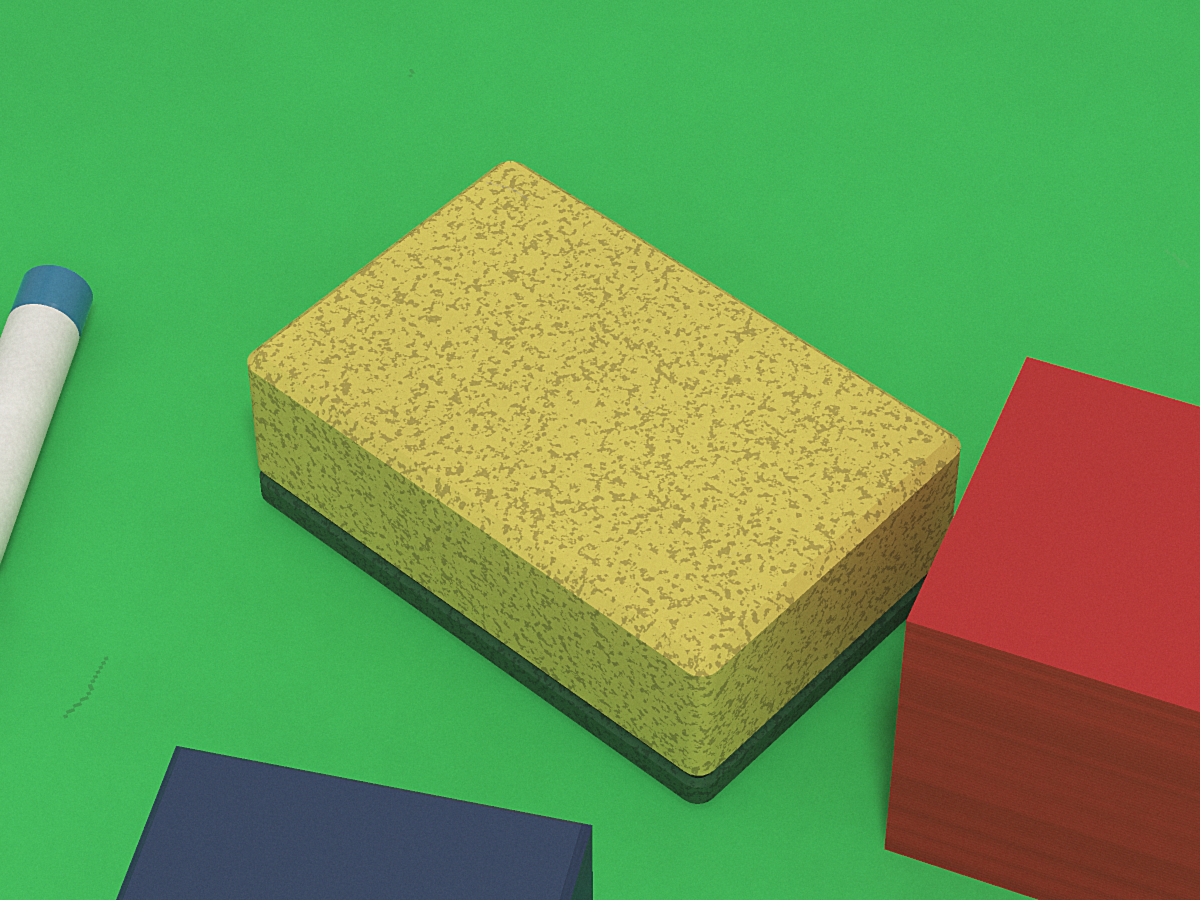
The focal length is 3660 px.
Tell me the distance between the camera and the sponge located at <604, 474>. 0.543 m
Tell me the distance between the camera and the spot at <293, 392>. 0.556 m
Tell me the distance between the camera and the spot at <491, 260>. 0.572 m
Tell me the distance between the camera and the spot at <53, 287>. 0.599 m
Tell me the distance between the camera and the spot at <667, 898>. 0.533 m
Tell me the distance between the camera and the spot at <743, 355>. 0.559 m
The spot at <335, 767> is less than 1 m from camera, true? yes
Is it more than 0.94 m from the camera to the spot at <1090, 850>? no
